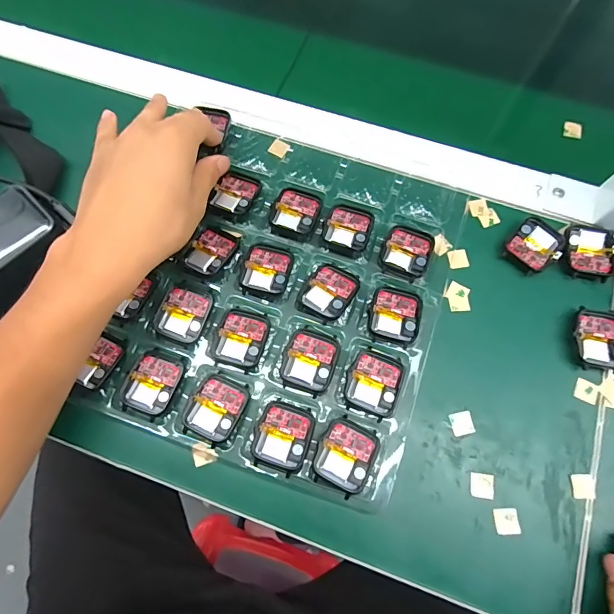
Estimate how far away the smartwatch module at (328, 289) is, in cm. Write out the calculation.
Opposite edges: (341, 269), (316, 316)
Real span ≈ 4.1 cm
Span in pixels = sqrt((341 - 316)^2 + (316 - 269)^2) = 53 px
Focal length ≈ 410 px
Depth = focal length * real span / span in pixels = 410 * 4.1 / 53 = 31.7 cm
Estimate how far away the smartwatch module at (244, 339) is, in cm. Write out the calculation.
Opposite edges: (249, 312), (232, 365)
Real span ≈ 4.2 cm
Span in pixels = sqrt((249 - 232)^2 + (365 - 312)^2) = 56 px
Depth = focal length * real span / span in pixels = 410 * 4.2 / 56 = 30.8 cm
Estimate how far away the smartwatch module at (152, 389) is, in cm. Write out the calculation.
Opposite edges: (163, 354), (141, 413)
Real span ≈ 4.6 cm
Span in pixels = sqrt((163 - 141)^2 + (413 - 354)^2) = 63 px
Depth = focal length * real span / span in pixels = 410 * 4.6 / 63 = 29.9 cm
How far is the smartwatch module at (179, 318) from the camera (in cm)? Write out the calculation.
Opposite edges: (195, 291), (174, 340)
Real span ≈ 4.1 cm
Span in pixels = sqrt((195 - 174)^2 + (340 - 291)^2) = 53 px
Depth = focal length * real span / span in pixels = 410 * 4.1 / 53 = 31.7 cm
